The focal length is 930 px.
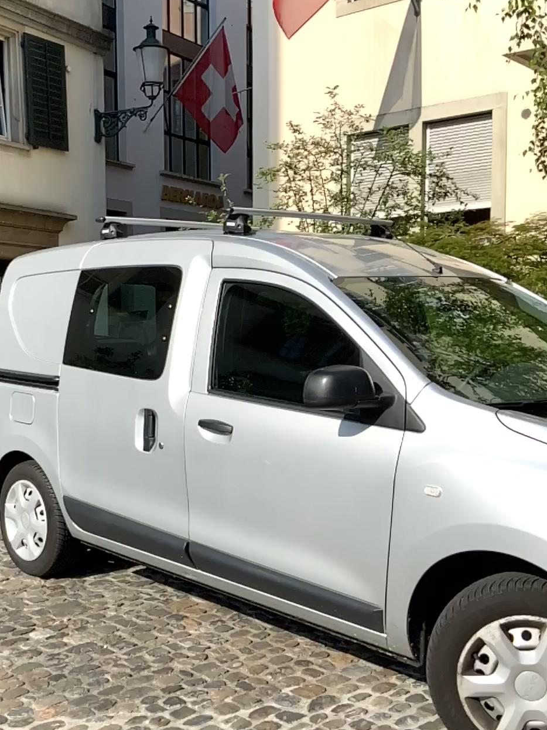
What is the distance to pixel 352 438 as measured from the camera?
3214 mm

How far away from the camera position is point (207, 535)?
12.3 ft

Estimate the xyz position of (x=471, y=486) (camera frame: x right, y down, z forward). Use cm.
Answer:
(60, 37, 287)

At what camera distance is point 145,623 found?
4059 millimetres

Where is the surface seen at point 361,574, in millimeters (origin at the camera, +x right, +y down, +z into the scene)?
(299, 717, 3196)

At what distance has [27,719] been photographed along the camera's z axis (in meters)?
3.12

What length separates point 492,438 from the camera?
114 inches

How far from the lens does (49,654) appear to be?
3700mm

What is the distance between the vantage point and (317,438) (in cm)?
332

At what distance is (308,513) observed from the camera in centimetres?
335

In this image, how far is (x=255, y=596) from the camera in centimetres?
403
